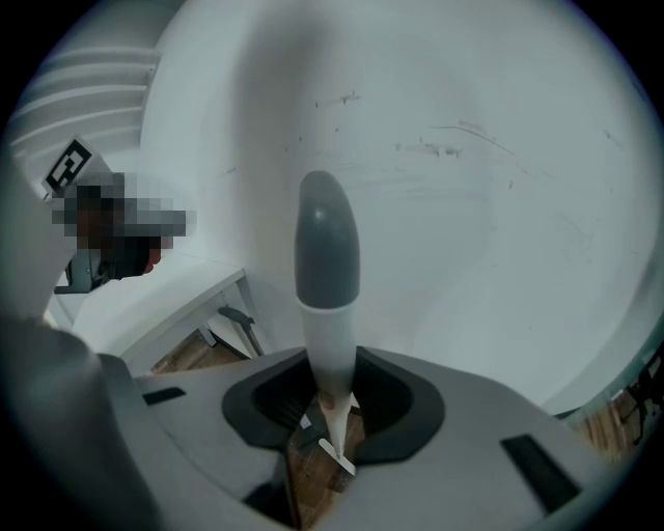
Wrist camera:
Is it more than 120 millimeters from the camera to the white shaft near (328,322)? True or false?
false
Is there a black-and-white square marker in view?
Yes, on the left side.
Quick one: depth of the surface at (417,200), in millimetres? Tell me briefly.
Maybe 188 millimeters.
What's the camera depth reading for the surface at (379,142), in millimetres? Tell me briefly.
Looks like 173 millimeters.
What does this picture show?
A wide-angle view from a gripper holding a white tool with a grey rounded end in front of a scuffed pale surface, with a white table and a pixelated area to the left.
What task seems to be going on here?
Gripping a tool near a marked pale surface, possibly to wipe it or write on it.
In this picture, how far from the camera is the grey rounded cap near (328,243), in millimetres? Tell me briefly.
Looks like 55 millimeters.
